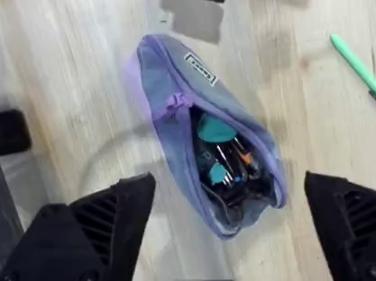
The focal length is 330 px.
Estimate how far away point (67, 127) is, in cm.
37.1
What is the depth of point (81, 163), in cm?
38.0
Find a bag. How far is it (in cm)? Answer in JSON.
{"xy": [206, 127], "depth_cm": 34.2}
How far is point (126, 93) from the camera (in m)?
0.37
